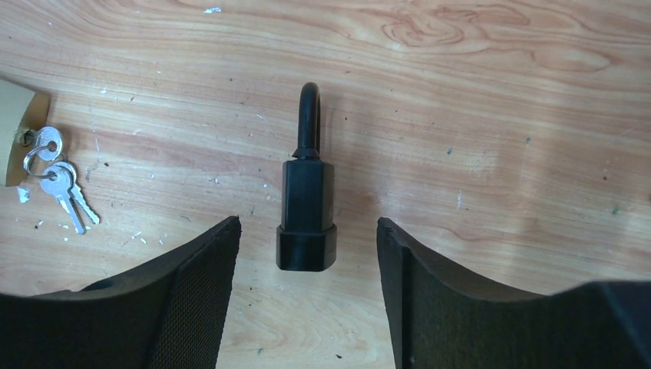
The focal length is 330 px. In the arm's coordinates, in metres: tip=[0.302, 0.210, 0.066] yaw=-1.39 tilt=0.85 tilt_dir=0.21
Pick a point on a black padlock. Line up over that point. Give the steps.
Black padlock: at (305, 232)
Where the gripper would land: (309, 225)
Error right in the picture ≈ -0.001 m
Error up in the picture ≈ -0.002 m
Picture right, in the arm's axes = (cos(yaw), sin(yaw)) = (cos(-1.39), sin(-1.39)) = (0.180, -0.984)
Picture up, in the arm's axes = (-sin(yaw), cos(yaw)) = (0.984, 0.180)
Move = error right * picture right + error up * picture up = -0.001 * (0.180, -0.984) + (-0.002) * (0.984, 0.180) = (-0.002, 0.001) m
Goal = tip + move = (0.302, 0.210) + (-0.002, 0.001) = (0.300, 0.211) m
Distance to move = sqrt((-0.002)^2 + 0.001^2) = 0.002 m
Lined up to begin with (within 0.02 m)? 0.002 < 0.02, so yes
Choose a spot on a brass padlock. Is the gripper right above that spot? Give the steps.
Brass padlock: at (23, 103)
Where the gripper would land: (309, 225)
Error right in the picture ≈ -0.160 m
Error up in the picture ≈ 0.063 m
Picture right, in the arm's axes = (cos(yaw), sin(yaw)) = (cos(-1.39), sin(-1.39)) = (0.180, -0.984)
Picture up, in the arm's axes = (-sin(yaw), cos(yaw)) = (0.984, 0.180)
Move = error right * picture right + error up * picture up = -0.160 * (0.180, -0.984) + 0.063 * (0.984, 0.180) = (0.033, 0.169) m
Goal = tip + move = (0.302, 0.210) + (0.033, 0.169) = (0.335, 0.379) m
Distance to move = sqrt(0.033^2 + 0.169^2) = 0.172 m
Lined up (within 0.02 m)? 0.172 >= 0.02, so no
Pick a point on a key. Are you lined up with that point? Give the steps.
Key: at (75, 190)
Where the gripper would land: (309, 225)
Error right in the picture ≈ -0.145 m
Error up in the picture ≈ 0.014 m
Picture right, in the arm's axes = (cos(yaw), sin(yaw)) = (cos(-1.39), sin(-1.39)) = (0.180, -0.984)
Picture up, in the arm's axes = (-sin(yaw), cos(yaw)) = (0.984, 0.180)
Move = error right * picture right + error up * picture up = -0.145 * (0.180, -0.984) + 0.014 * (0.984, 0.180) = (-0.012, 0.145) m
Goal = tip + move = (0.302, 0.210) + (-0.012, 0.145) = (0.290, 0.355) m
Distance to move = sqrt((-0.012)^2 + 0.145^2) = 0.145 m
Lined up (within 0.02 m)? 0.145 >= 0.02, so no
